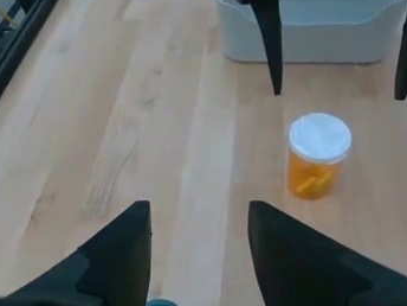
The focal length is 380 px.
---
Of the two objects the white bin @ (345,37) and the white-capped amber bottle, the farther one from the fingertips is the white bin.
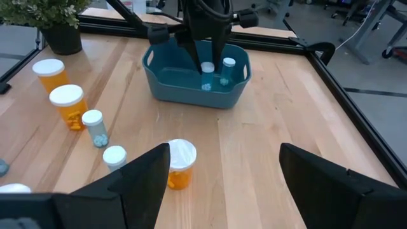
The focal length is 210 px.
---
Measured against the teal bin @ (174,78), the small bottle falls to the left in the image.
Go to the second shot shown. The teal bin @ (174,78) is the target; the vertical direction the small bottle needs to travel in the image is up.
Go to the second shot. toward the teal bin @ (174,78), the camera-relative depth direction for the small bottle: farther
